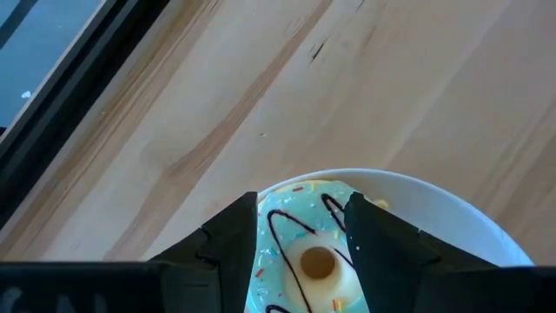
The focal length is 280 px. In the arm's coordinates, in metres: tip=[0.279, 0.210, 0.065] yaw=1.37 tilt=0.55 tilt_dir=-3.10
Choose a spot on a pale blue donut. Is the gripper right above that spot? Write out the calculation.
Pale blue donut: at (306, 260)
Spot straight below the gripper: (306, 208)
Offset right in the image ≈ -0.001 m
Offset up in the image ≈ -0.020 m
Image right, in the arm's axes = (cos(yaw), sin(yaw)) = (cos(1.37), sin(1.37)) = (0.199, 0.980)
Image up, in the arm's axes = (-sin(yaw), cos(yaw)) = (-0.980, 0.199)
Move = offset right * image right + offset up * image up = -0.001 * (0.199, 0.980) + (-0.020) * (-0.980, 0.199) = (0.019, -0.005) m
New position = tip + move = (0.279, 0.210) + (0.019, -0.005) = (0.298, 0.205) m
Length of the move = sqrt(0.019^2 + (-0.005)^2) = 0.01965 m
Lined up (within 0.02 m)? 0.01965 < 0.02, so yes
